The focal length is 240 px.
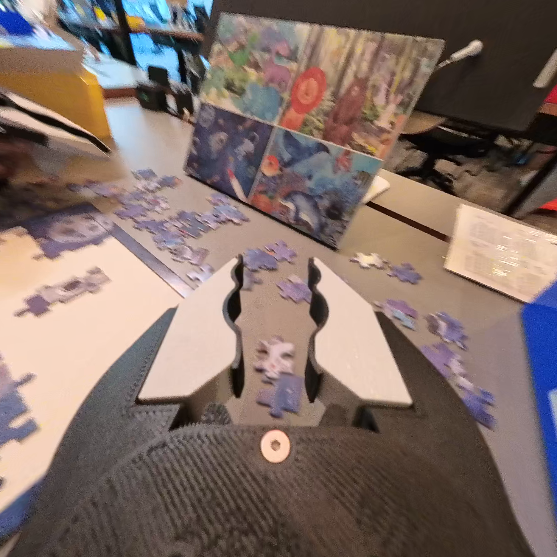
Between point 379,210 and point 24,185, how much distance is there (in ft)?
1.755

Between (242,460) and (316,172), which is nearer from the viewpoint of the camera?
(242,460)

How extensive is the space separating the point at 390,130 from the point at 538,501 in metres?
0.325

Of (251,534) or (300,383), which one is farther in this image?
(300,383)

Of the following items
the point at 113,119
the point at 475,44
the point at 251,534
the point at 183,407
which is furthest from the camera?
the point at 113,119

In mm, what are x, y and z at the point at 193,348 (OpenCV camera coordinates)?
(-27, 22, 76)

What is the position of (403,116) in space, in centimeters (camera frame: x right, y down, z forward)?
(13.1, -17.0, 25.4)

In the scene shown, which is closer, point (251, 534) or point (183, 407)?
point (251, 534)

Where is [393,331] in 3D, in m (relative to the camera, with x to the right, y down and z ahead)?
(0.040, 0.018, 0.084)

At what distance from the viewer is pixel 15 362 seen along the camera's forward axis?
178 millimetres

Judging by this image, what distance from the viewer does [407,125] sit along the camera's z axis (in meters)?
0.287

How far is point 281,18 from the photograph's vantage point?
12.71 inches

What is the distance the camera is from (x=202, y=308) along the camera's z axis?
0.092 metres

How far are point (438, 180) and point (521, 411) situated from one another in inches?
89.70

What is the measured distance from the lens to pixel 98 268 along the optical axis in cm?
25.0

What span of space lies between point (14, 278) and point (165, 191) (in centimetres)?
21.3

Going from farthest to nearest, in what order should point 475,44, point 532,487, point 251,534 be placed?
1. point 475,44
2. point 532,487
3. point 251,534

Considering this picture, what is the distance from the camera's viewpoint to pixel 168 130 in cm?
56.1

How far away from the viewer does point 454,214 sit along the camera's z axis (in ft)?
1.349

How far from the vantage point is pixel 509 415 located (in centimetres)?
18.9

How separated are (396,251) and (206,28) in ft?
1.494

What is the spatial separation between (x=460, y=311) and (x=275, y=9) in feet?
1.475

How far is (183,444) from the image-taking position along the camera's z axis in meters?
0.050
